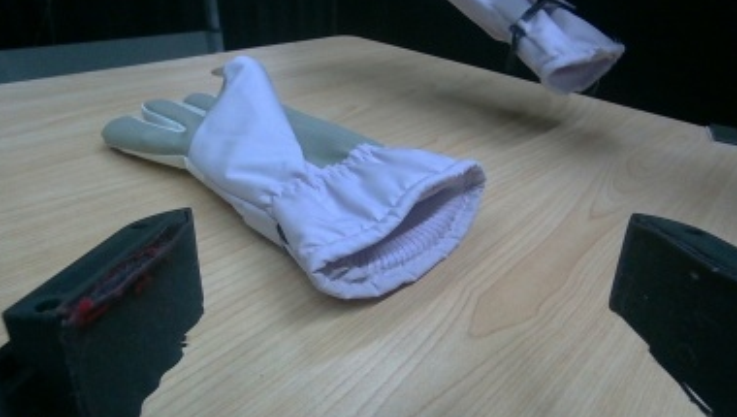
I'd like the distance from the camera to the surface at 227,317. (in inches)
around 6.7 inches
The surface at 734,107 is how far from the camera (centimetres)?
around 41.6 centimetres
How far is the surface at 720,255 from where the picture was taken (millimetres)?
around 68 millimetres
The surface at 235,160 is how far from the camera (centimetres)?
around 21.3 centimetres
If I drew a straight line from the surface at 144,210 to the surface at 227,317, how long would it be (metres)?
around 0.099 metres
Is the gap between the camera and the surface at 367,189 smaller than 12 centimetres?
no
